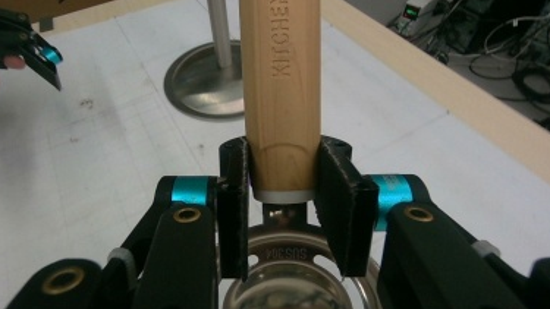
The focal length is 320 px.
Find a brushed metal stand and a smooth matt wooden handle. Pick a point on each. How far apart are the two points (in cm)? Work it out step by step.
Brushed metal stand: pixel (206, 87), depth ≈ 36.4 cm
Smooth matt wooden handle: pixel (283, 79), depth ≈ 9.6 cm
Gap in the image plane ≈ 7.9 cm
Depth gap = 36.4 − 9.6 = 26.8 cm
Straight-line distance = √(gap in the image plane² + depth gap²) = √(7.9² + 26.8²) = 27.9 cm
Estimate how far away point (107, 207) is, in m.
0.281
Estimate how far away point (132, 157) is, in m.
0.315
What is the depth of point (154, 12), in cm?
49.1
